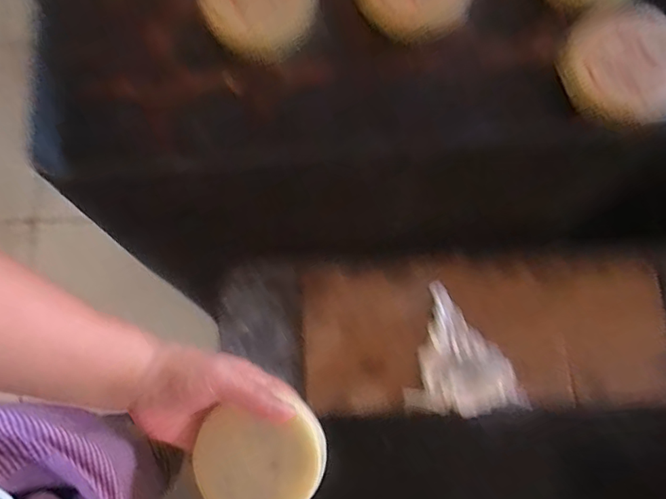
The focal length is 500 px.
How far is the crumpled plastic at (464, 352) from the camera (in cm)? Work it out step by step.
Opposite edges: (441, 282), (441, 414)
Physical size ≈ 14.9 cm
Size in the image = 414 − 282 = 132 px
Depth = focal length × physical size / size in the image = 500 × 14.9 / 132 = 56.4 cm
